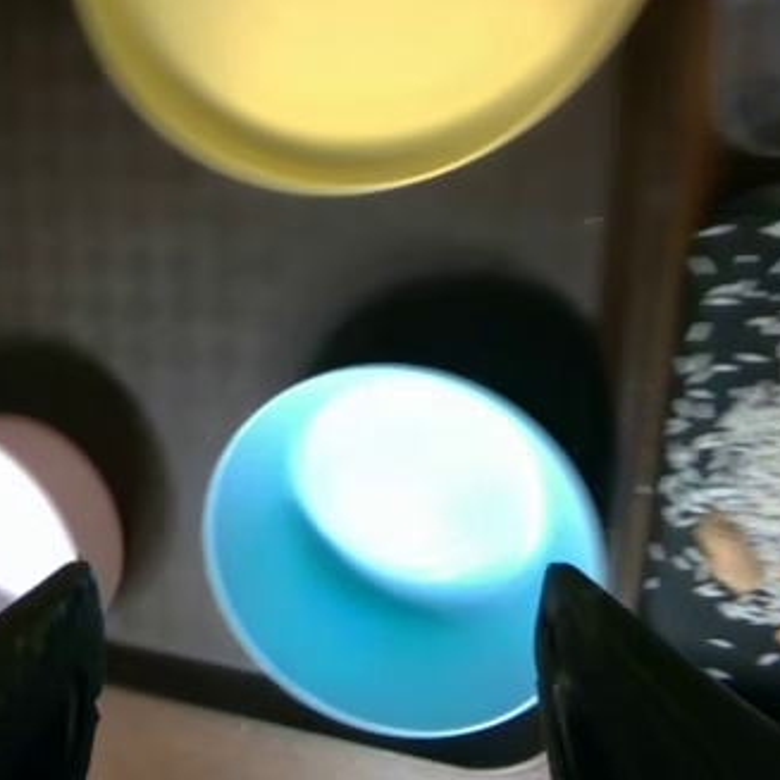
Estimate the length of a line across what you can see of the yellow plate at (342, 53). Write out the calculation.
Real span: about 15.9 cm
Edge pixels: (101, 57), (604, 57)
Span in pixels = 604 - 101 = 503 px
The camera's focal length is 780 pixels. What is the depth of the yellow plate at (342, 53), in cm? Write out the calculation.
Distance = focal length * real span / span in pixels = 780 * 15.9 / 503 = 24.7 cm
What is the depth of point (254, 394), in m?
0.287
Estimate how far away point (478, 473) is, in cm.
26.4
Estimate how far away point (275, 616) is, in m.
0.263
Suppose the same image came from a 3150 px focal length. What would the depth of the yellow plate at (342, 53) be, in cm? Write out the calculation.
Distance = focal length * real span / span in pixels = 3150 * 15.9 / 503 = 99.6 cm
